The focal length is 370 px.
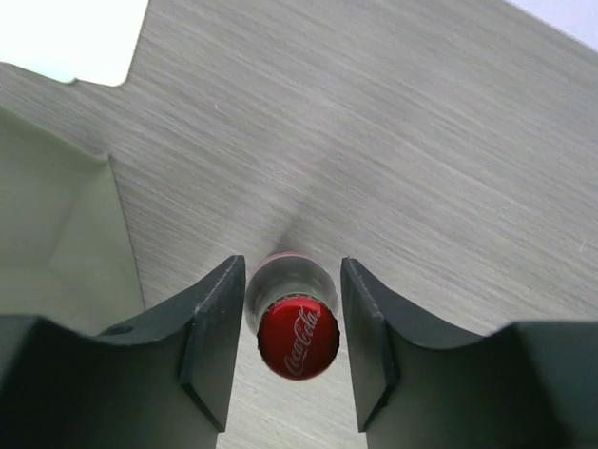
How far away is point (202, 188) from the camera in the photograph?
0.365 m

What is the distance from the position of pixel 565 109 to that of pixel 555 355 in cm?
46.8

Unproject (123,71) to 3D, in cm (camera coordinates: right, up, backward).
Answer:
(-17.6, 15.3, -36.9)

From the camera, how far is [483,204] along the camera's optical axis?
14.99 inches

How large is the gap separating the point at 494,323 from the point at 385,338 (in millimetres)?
348

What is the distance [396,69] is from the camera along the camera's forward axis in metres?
0.389

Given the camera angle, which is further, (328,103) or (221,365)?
(328,103)

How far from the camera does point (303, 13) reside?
1.273 ft

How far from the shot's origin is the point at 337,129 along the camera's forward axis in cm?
37.9

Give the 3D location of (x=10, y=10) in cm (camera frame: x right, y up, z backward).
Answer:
(-28.7, 21.2, -36.7)

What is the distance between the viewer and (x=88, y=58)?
14.49 inches

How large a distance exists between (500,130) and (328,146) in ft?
0.606

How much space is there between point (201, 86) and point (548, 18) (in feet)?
1.245

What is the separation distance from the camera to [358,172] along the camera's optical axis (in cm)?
37.6

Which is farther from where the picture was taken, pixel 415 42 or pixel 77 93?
pixel 415 42

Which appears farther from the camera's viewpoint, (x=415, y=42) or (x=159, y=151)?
(x=415, y=42)

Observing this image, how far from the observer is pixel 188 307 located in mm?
91

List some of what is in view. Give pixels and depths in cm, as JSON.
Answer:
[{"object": "red cap", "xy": [298, 338], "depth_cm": 13.1}]
